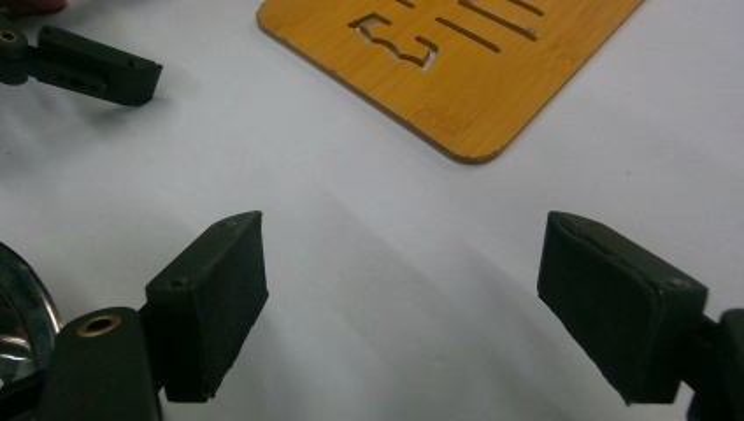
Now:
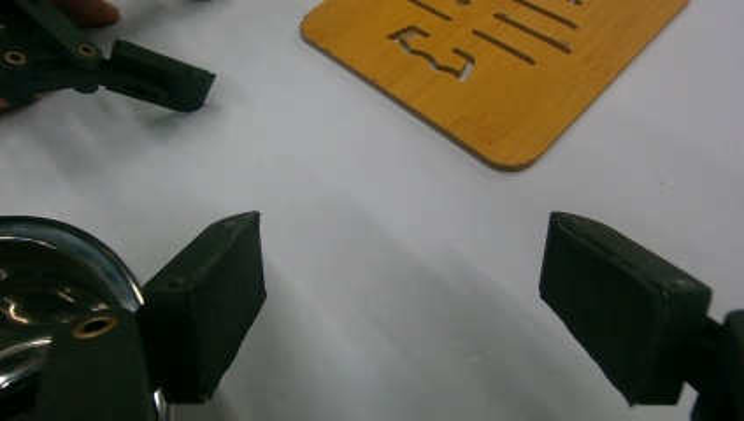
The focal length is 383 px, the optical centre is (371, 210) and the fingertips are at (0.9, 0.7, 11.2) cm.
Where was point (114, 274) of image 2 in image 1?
[31, 291]
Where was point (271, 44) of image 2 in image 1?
[225, 33]
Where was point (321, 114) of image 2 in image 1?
[278, 107]
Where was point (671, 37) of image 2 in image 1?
[638, 24]
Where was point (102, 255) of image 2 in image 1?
[18, 269]
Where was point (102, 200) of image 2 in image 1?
[39, 203]
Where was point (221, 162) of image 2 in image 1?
[170, 159]
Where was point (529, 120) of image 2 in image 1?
[493, 110]
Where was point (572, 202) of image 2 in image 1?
[539, 195]
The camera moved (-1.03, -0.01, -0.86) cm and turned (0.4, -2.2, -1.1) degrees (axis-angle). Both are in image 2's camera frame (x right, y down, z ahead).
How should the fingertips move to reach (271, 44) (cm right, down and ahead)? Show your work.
In image 1: (225, 33)
Lens distortion: small
Without the rotation = (225, 33) rotated by (-0.4, 2.2, 1.1) degrees = (245, 36)
Disparity in x = 245 - 271 = -26 px
Pixels from centre = 245 - 371 = -126 px
Depth = (focal length * move right - pixels from centre * move ahead) / disparity = (383 * (-1.03) - (-126) * (-0.86)) / (-26) = (-394.49 - 108.36) / (-26) = -502.85 / (-26) = 19.3 cm
Right of the camera = (x - centre x) * depth / focal length = (271 - 371) * 19.3 / 383 = -5.0 cm
Down from the camera = (y - centre y) * depth / focal length = (44 - 210) * 19.3 / 383 = -8.4 cm
From the fingertips = (right, down, depth) - fingertips = (-5.0, -8.4, 19.3) - (0.9, 0.7, 11.2) = (-5.9, -9.1, 8.1) cm
Between the fingers? no
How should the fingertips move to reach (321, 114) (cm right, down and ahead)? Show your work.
In image 1: (278, 107)
Lens distortion: small
Without the rotation = (278, 107) rotated by (-0.4, 2.2, 1.1) degrees = (296, 109)
Disparity in x = 296 - 321 = -25 px
Pixels from centre = 296 - 371 = -75 px
Depth = (focal length * move right - pixels from centre * move ahead) / disparity = (383 * (-1.03) - (-75) * (-0.86)) / (-25) = (-394.49 - 64.5) / (-25) = -458.99 / (-25) = 18.4 cm
Right of the camera = (x - centre x) * depth / focal length = (321 - 371) * 18.4 / 383 = -2.4 cm
Down from the camera = (y - centre y) * depth / focal length = (114 - 210) * 18.4 / 383 = -4.6 cm
From the fingertips = (right, down, depth) - fingertips = (-2.4, -4.6, 18.4) - (0.9, 0.7, 11.2) = (-3.3, -5.3, 7.2) cm
Between the fingers? no
